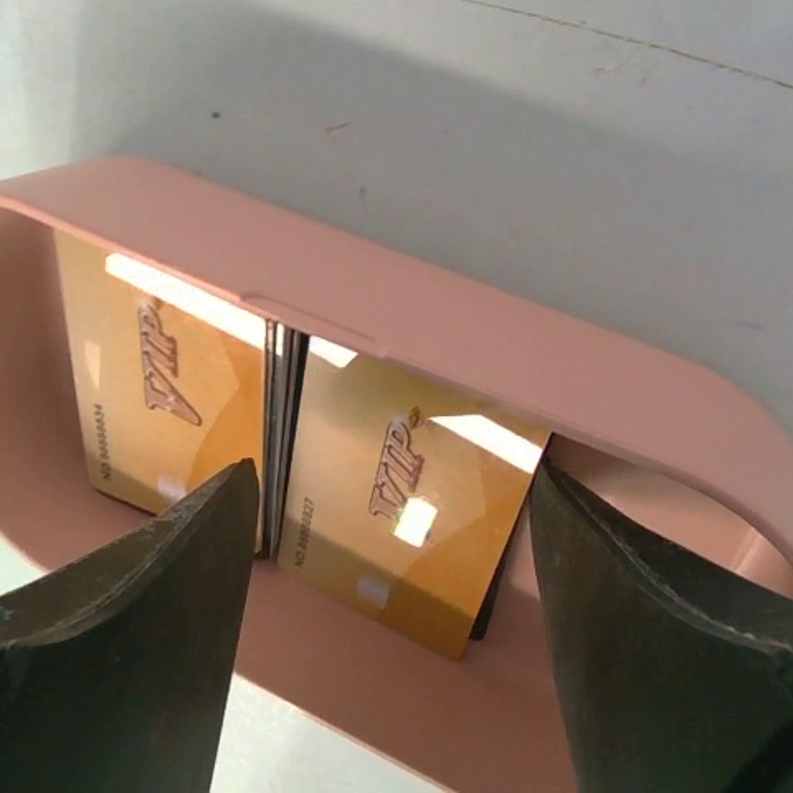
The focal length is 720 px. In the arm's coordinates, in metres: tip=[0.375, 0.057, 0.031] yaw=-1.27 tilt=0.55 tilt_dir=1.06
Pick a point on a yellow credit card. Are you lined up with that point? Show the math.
Yellow credit card: at (415, 461)
Going straight down, the gripper lands at: (399, 467)
Error right in the image ≈ 0.003 m
Error up in the image ≈ 0.002 m
Image right, in the arm's axes = (cos(yaw), sin(yaw)) = (cos(-1.27), sin(-1.27)) = (0.296, -0.955)
Image up, in the arm's axes = (-sin(yaw), cos(yaw)) = (0.955, 0.296)
Move = error right × image right + error up × image up = 0.003 × (0.296, -0.955) + 0.002 × (0.955, 0.296) = (0.003, -0.002) m
Target = tip + move = (0.375, 0.057) + (0.003, -0.002) = (0.378, 0.055) m
Length of the move = √(0.003² + (-0.002)²) = 0.004 m
Lined up (within 0.02 m)? 0.004 < 0.02, so yes
